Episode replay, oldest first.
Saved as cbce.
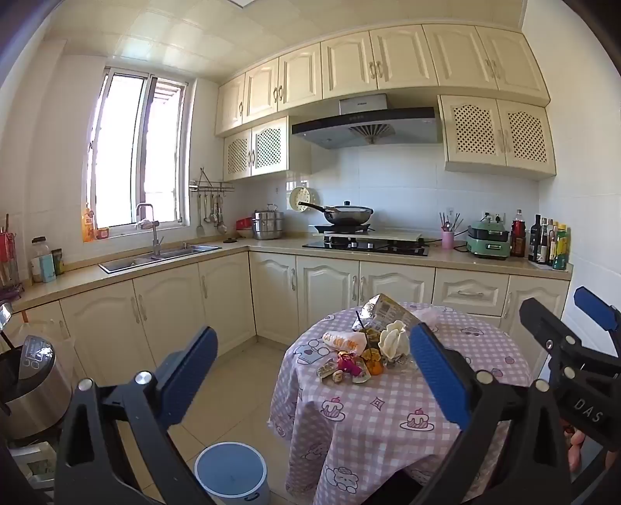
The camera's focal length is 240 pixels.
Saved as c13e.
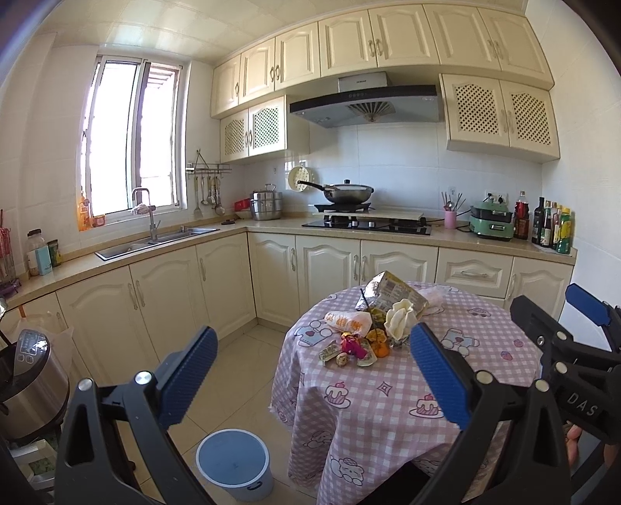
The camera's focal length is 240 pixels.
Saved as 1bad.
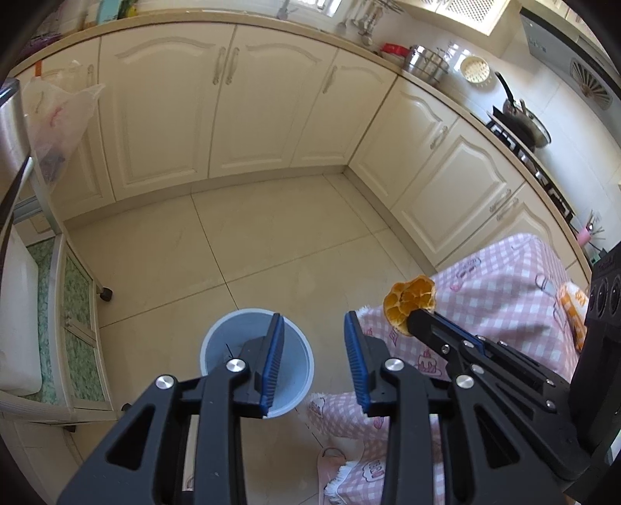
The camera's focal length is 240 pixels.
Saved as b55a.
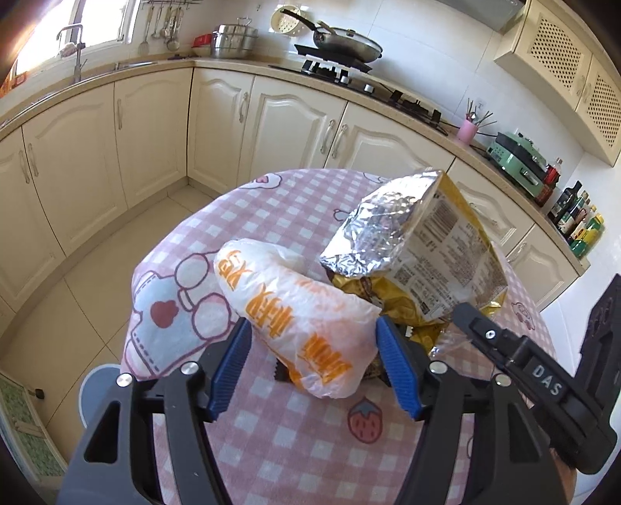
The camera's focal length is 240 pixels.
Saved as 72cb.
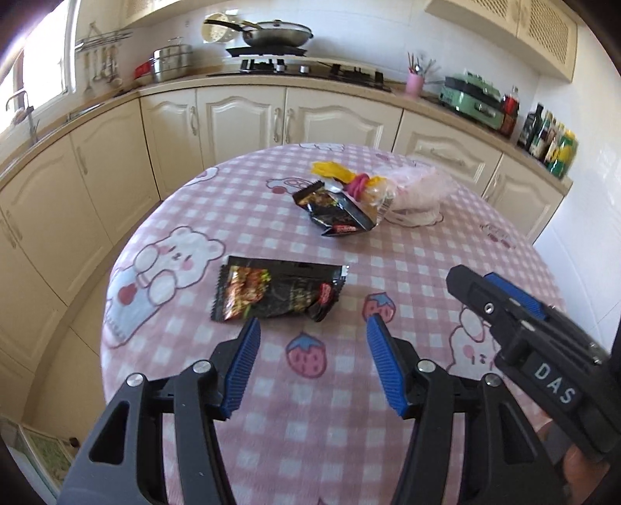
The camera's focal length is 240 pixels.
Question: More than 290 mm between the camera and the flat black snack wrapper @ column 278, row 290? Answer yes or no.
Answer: No

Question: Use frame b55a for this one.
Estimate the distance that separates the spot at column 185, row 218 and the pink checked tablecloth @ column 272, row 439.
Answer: 1242 mm

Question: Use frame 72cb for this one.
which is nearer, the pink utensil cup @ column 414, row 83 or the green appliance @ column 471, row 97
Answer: The green appliance

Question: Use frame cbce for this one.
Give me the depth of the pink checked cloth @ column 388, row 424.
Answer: 291 mm

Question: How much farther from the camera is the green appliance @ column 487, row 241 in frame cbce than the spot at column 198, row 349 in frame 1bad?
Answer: 346 mm

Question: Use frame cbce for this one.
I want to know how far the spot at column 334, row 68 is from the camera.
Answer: 1221 mm

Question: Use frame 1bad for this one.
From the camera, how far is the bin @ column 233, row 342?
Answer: 554 mm

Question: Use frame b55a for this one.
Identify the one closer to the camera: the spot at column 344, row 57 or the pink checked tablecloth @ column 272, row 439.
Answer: The pink checked tablecloth @ column 272, row 439

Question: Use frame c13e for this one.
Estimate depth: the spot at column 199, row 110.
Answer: 1622 mm

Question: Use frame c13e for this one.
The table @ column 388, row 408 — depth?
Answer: 287 mm

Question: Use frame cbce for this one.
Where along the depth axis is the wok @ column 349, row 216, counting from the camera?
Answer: 1480 mm

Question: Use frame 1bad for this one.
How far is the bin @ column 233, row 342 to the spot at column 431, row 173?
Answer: 1087 mm

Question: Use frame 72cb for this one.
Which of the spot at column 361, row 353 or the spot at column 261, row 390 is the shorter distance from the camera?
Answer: The spot at column 261, row 390

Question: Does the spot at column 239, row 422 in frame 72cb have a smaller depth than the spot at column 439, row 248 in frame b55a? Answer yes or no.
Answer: Yes

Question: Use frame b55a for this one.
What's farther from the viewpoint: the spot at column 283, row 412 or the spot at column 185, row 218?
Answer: The spot at column 185, row 218

